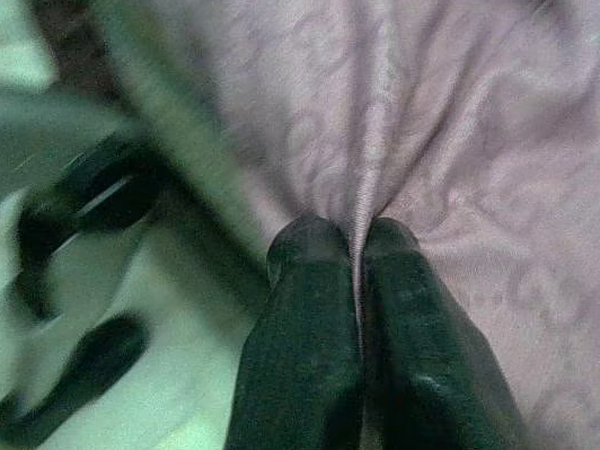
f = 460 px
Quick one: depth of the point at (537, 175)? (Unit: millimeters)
115
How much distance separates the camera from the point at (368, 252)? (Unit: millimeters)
80
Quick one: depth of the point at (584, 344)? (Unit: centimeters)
9.2
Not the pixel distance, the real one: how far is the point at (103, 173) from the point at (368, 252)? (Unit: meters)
0.329
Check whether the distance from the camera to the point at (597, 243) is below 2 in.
nope
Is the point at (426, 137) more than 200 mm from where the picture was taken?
nope
